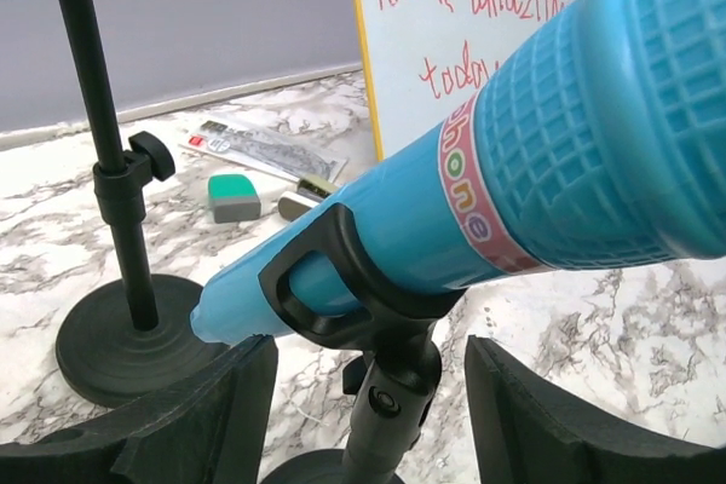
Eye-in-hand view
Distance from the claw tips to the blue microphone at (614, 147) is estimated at 10.4 cm.
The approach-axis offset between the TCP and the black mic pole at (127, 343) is 9.5 cm.
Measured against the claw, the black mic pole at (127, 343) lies left.
